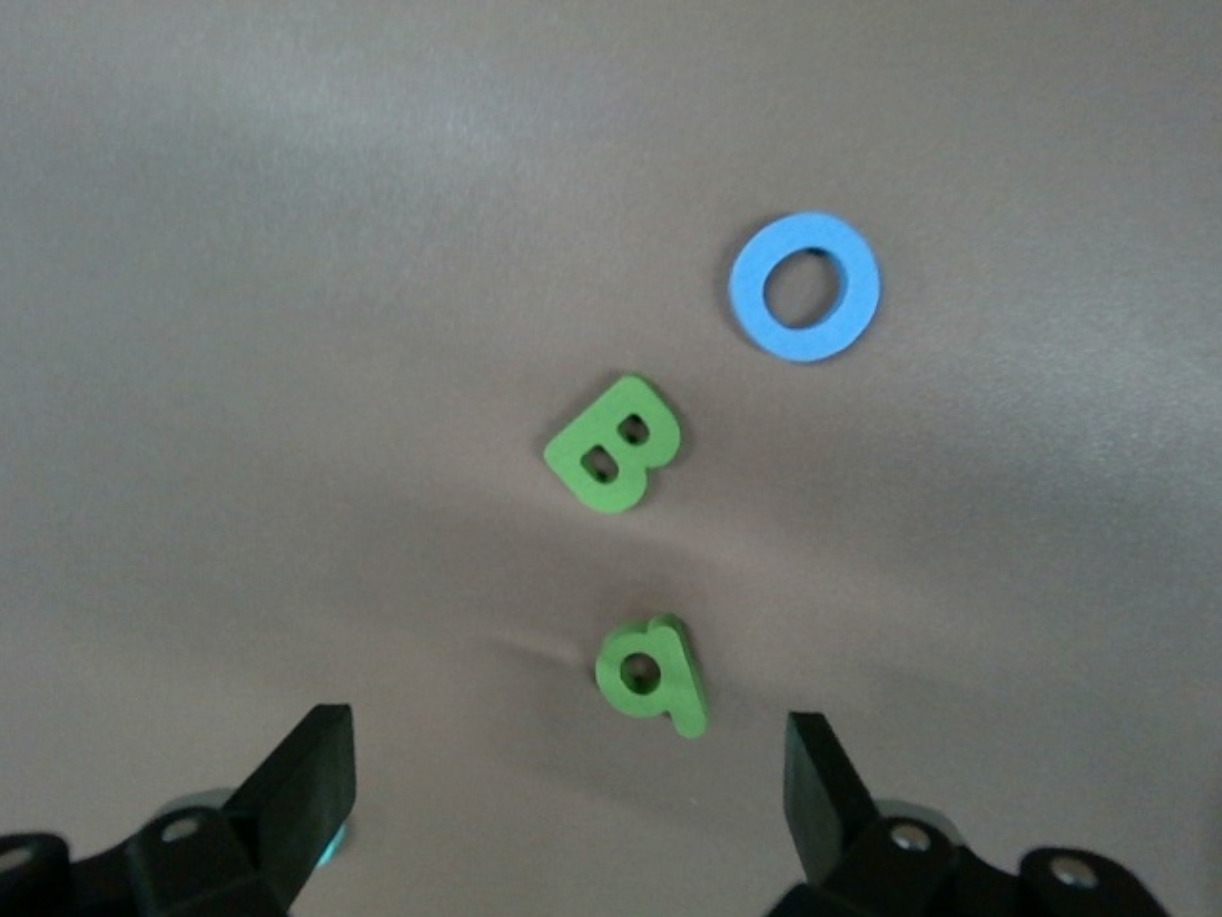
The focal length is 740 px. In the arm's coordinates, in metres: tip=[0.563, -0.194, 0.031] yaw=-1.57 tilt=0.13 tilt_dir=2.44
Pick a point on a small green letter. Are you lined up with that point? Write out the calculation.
Small green letter: at (646, 673)
Spot straight below the gripper: (590, 671)
Offset right in the picture ≈ 0.015 m
Offset up in the picture ≈ 0.000 m
Picture right, in the arm's axes = (cos(yaw), sin(yaw)) = (cos(-1.57), sin(-1.57)) = (0.001, -1.000)
Picture up, in the arm's axes = (-sin(yaw), cos(yaw)) = (1.000, 0.001)
Move = offset right × picture right + offset up × picture up = 0.015 × (0.001, -1.000) + 0.000 × (1.000, 0.001) = (0.000, -0.015) m
New position = tip + move = (0.563, -0.194) + (0.000, -0.015) = (0.563, -0.209) m
Distance to move = √(0.000² + (-0.015)²) = 0.015 m
Lined up (within 0.02 m)? 0.015 < 0.02, so yes
